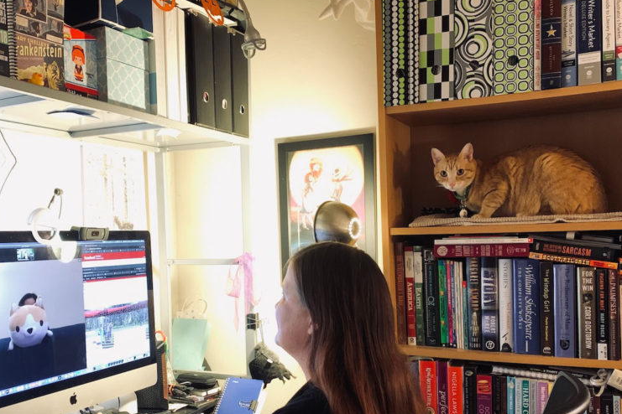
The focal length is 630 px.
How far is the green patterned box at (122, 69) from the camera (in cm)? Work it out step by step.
Edges: (118, 29), (127, 107)
Actual span ≈ 19.3 cm
Span in pixels = √((127 − 118)² + (107 − 29)²) = 79 px
Depth = focal length × actual span / span in pixels = 630 × 19.3 / 79 = 153.9 cm
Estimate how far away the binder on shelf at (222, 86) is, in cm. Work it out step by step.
Edges: (220, 26), (224, 132)
Actual span ≈ 32.7 cm
Span in pixels = √((224 − 220)² + (132 − 26)²) = 106 px
Depth = focal length × actual span / span in pixels = 630 × 32.7 / 106 = 194.3 cm
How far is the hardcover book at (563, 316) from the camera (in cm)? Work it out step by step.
Edges: (564, 264), (565, 357)
Actual span ≈ 24.6 cm
Span in pixels = √((565 − 564)² + (357 − 264)²) = 93 px
Depth = focal length × actual span / span in pixels = 630 × 24.6 / 93 = 166.6 cm
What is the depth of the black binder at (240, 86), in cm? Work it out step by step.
Edges: (239, 34), (241, 136)
Actual span ≈ 33.0 cm
Span in pixels = √((241 − 239)² + (136 − 34)²) = 102 px
Depth = focal length × actual span / span in pixels = 630 × 33.0 / 102 = 203.8 cm
